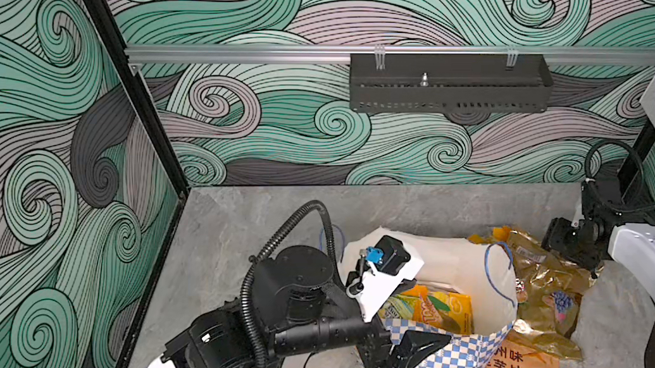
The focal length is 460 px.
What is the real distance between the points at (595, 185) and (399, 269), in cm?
46.6
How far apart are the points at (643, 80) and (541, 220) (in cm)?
39.4
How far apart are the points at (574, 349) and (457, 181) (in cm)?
54.1
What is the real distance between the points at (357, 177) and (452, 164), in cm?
26.4
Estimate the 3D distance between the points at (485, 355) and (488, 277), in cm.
12.5
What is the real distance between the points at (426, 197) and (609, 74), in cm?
51.7
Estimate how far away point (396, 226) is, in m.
1.166
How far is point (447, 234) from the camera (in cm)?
114.7
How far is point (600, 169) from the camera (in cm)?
126.7
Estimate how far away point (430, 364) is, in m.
0.714
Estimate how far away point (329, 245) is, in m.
0.559
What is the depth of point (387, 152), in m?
1.209
